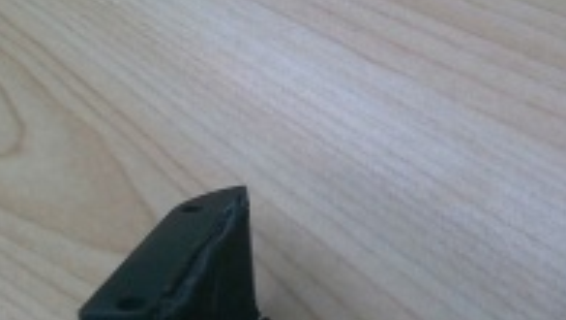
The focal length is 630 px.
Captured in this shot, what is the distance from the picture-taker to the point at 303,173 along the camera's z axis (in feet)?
0.40

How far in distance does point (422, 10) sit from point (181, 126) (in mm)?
58

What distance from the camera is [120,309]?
6.6 centimetres

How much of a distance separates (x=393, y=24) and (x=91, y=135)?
66 mm

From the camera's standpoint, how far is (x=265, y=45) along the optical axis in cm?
14.0

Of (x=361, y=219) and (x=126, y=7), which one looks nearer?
(x=361, y=219)

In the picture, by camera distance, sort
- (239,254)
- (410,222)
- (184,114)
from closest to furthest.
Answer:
(239,254) < (410,222) < (184,114)

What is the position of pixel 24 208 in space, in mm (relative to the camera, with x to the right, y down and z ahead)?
(-47, 9, 127)

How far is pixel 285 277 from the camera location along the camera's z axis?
11.1cm

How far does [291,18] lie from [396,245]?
2.32 inches

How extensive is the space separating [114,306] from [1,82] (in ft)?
0.31

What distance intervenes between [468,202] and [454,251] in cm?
1.0

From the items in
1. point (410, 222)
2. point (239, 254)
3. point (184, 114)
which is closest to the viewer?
point (239, 254)

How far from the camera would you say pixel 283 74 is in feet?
0.44

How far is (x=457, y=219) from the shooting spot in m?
0.11

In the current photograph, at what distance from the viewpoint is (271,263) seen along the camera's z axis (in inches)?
4.47

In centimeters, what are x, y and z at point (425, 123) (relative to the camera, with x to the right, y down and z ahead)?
(2.9, -0.7, 12.3)

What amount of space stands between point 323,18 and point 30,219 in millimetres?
71

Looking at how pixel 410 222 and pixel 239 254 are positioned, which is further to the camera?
pixel 410 222

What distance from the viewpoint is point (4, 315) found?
116mm

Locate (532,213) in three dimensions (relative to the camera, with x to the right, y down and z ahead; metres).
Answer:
(0.046, 0.010, 0.110)

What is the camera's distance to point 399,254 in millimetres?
110

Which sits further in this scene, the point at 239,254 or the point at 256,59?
the point at 256,59
